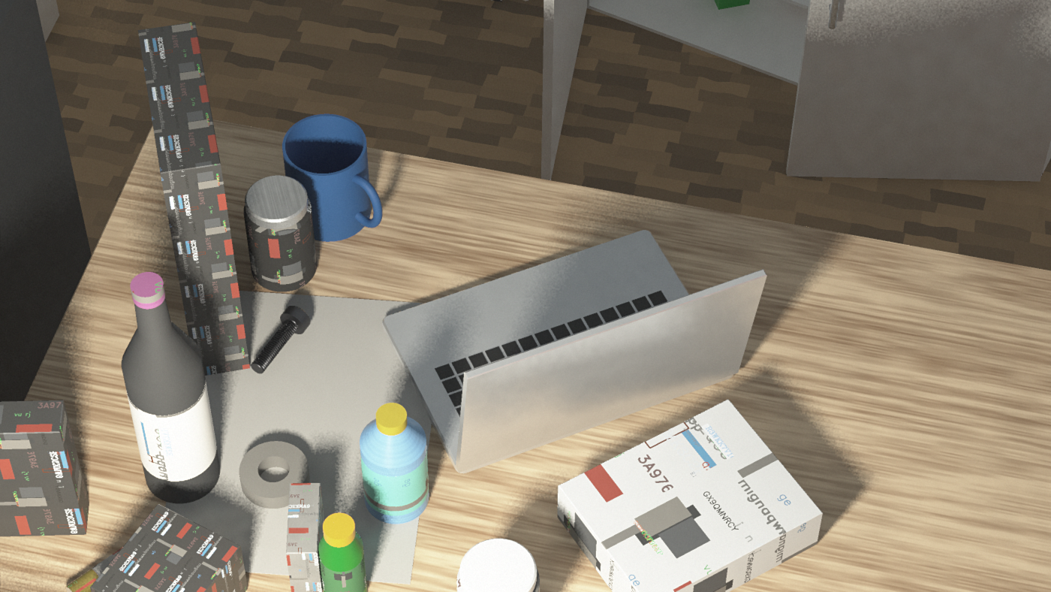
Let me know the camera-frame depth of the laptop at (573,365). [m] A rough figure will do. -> Approximately 2.2 m.
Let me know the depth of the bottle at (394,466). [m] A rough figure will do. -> Approximately 2.2 m.
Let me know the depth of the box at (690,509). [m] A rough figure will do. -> Approximately 2.3 m.
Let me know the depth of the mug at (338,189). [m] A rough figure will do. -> Approximately 2.5 m.
